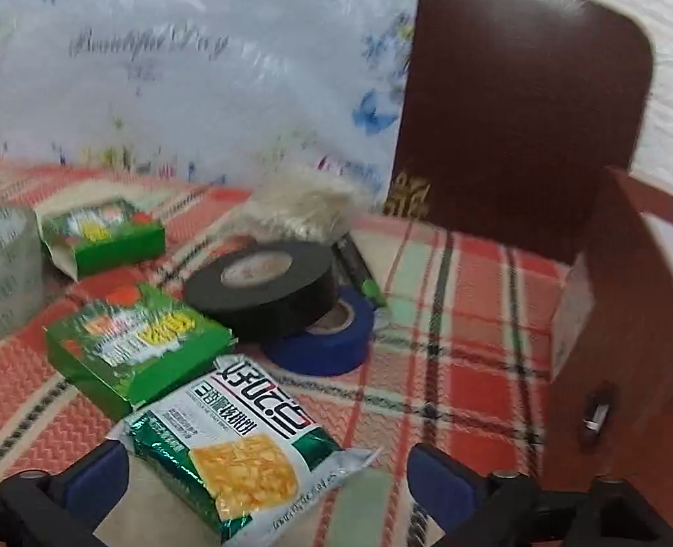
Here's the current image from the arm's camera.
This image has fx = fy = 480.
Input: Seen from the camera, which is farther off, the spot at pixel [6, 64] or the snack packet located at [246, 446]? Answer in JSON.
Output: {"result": "spot at pixel [6, 64]"}
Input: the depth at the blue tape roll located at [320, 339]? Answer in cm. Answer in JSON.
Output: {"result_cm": 21.5}
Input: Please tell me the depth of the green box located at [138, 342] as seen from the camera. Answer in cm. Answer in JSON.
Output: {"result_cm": 18.0}
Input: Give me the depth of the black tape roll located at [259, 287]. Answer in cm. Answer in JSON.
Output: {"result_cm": 21.3}
